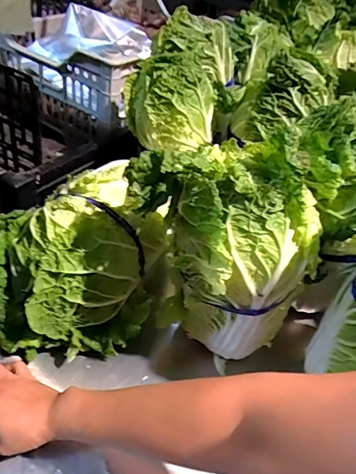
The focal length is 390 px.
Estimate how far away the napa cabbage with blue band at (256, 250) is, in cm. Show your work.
Edges: (232, 140), (232, 359)
Real size ≈ 24.9 cm
Size in pixels = 359 - 140 = 219 px
Depth = focal length * real size / size in pixels = 390 * 24.9 / 219 = 44.3 cm
